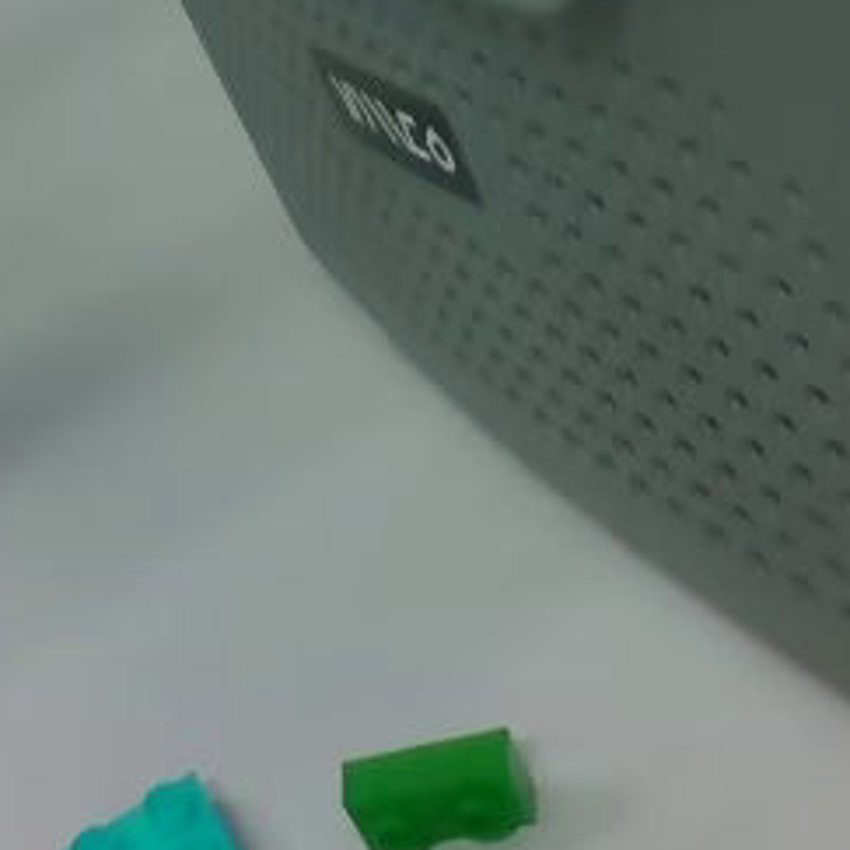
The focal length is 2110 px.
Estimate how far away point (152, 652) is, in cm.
46.1
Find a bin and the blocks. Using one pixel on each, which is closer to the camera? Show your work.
Bin: at (725, 257), depth ≈ 29.8 cm
Blocks: at (442, 795), depth ≈ 38.2 cm
Compare the depths: 29.8 < 38.2
Closer: bin
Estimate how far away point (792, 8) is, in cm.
24.6
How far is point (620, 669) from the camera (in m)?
0.403
